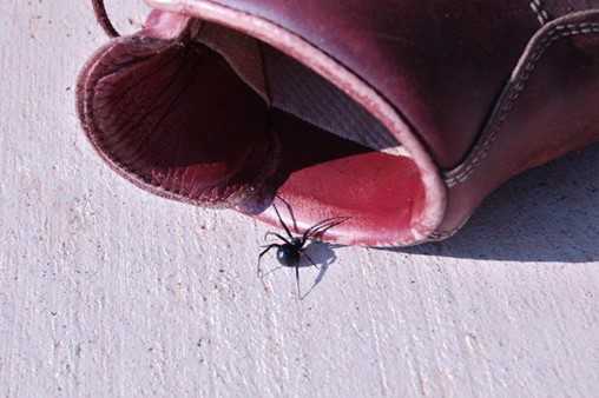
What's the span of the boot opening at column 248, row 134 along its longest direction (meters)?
Best guess, 0.110m.
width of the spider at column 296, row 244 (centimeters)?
3.2cm or so.
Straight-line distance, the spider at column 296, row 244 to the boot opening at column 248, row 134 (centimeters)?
That's roughly 3.7cm.
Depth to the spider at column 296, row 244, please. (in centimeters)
36.4cm, roughly.
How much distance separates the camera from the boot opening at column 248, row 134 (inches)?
The camera is 14.6in from the boot opening at column 248, row 134.
